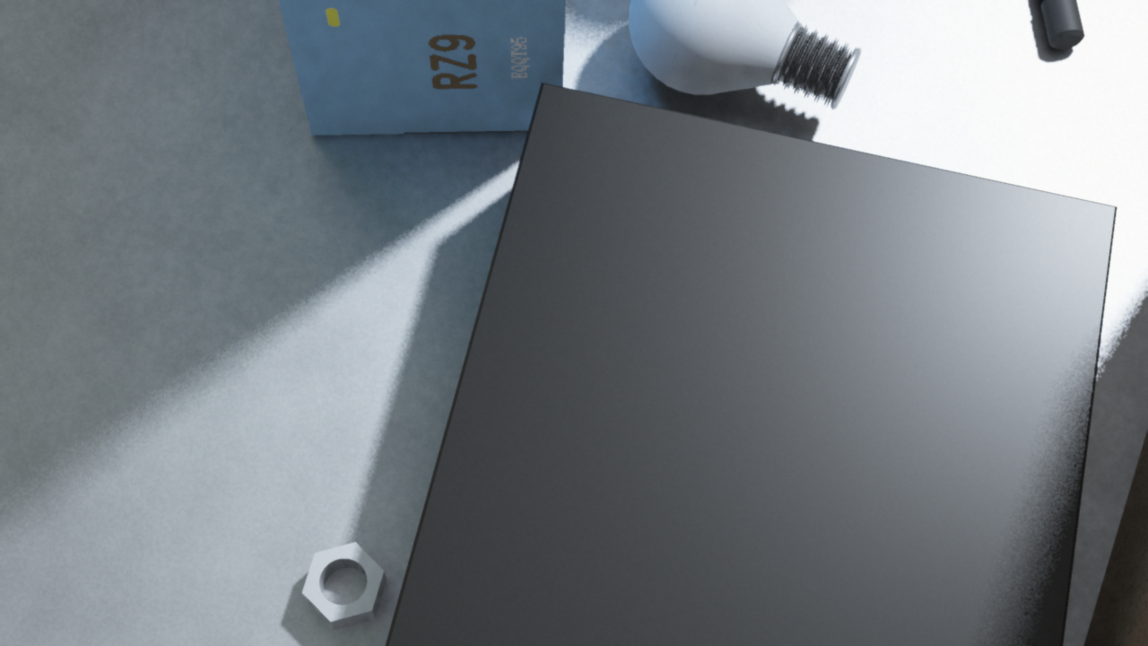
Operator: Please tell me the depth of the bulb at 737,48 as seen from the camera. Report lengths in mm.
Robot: 410mm
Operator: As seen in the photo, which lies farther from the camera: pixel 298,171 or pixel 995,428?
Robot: Pixel 298,171
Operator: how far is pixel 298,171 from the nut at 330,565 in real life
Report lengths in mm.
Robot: 103mm
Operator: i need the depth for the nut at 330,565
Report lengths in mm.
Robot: 383mm
